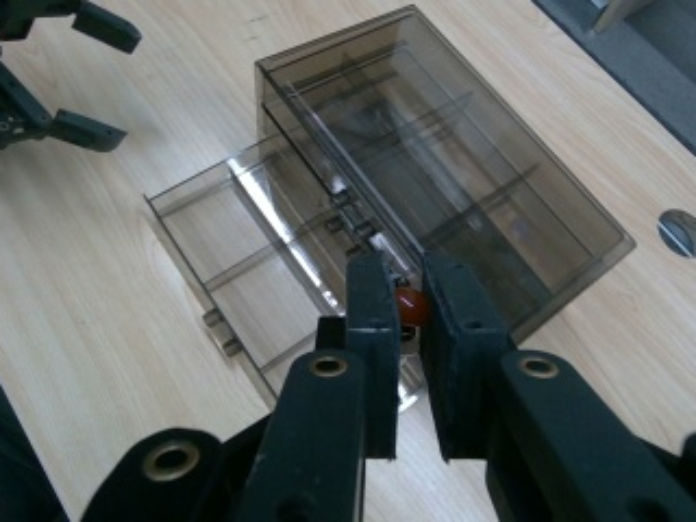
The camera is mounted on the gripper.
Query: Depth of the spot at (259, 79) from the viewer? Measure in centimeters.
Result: Around 31.1cm.
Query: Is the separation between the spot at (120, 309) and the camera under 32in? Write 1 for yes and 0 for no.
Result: 1
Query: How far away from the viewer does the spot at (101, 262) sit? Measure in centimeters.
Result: Around 34.6cm.
